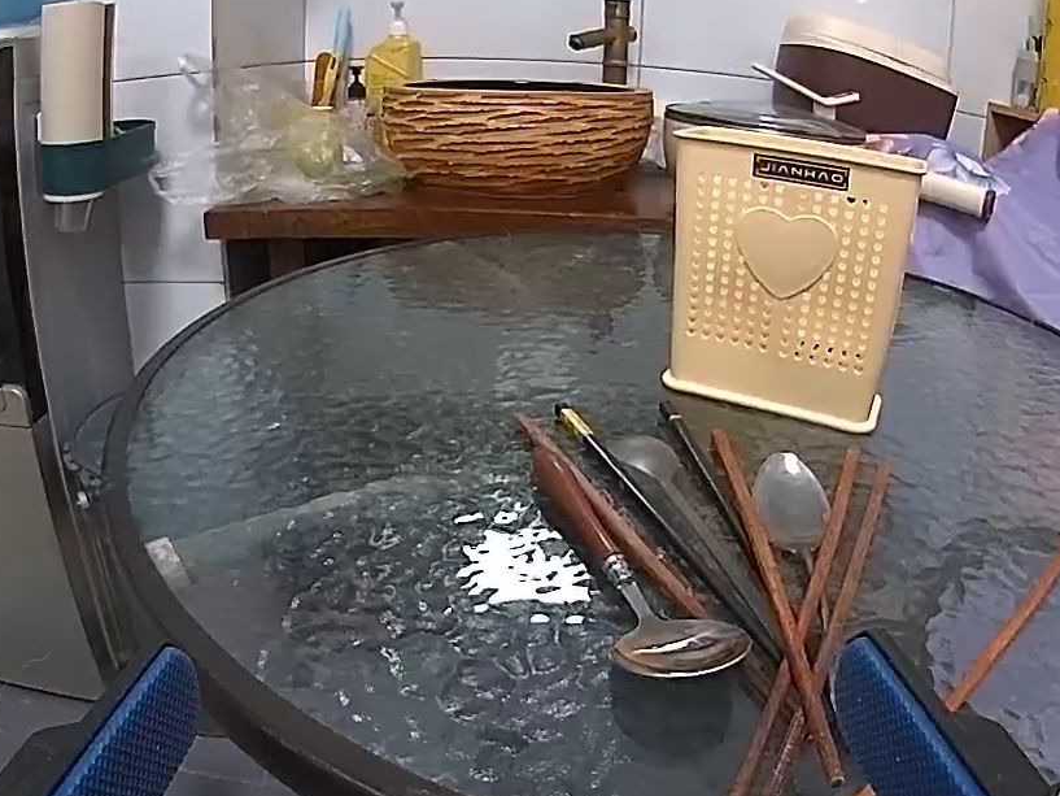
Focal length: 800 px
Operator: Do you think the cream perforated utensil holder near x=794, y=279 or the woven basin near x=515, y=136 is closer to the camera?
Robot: the cream perforated utensil holder
